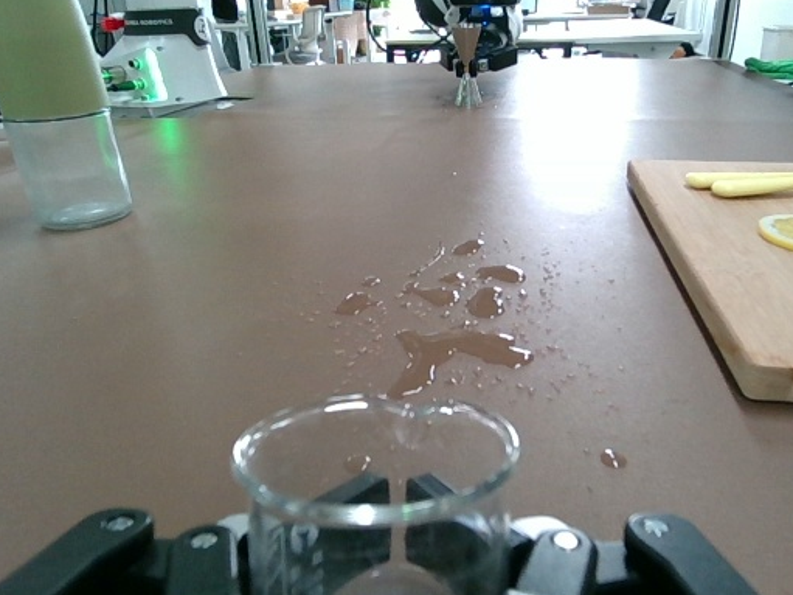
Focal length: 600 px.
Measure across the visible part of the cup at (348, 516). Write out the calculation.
Physical size ≈ 5.1 cm
Endpoints: (249, 516), (508, 516)
Size in the image = 508 − 249 = 259 px
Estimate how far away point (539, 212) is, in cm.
46.6
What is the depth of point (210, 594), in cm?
9.8
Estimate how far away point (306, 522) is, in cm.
10.5
